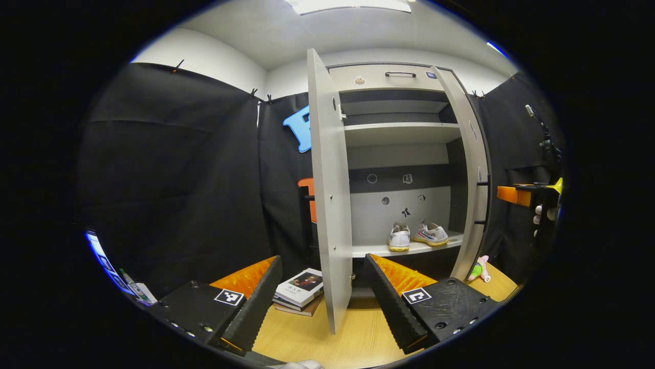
<question>Tell me the distance from the viewpoint to pixel (225, 170).
1: 72.1 centimeters
2: 35.0 centimeters</question>
<answer>1</answer>
<question>Q: distance between pixel (225, 170) and pixel (333, 242)?
1: 159.2 centimeters
2: 73.6 centimeters</question>
<answer>2</answer>
<question>If I'm looking through this camera, how far away is pixel (332, 138)?
1: 49.1 centimeters
2: 29.0 centimeters
3: 17.1 centimeters
4: 10.1 centimeters</question>
<answer>2</answer>
<question>Could you figure out which of pixel (333, 242) and pixel (301, 281) is farther away?
1: pixel (333, 242)
2: pixel (301, 281)</question>
<answer>2</answer>
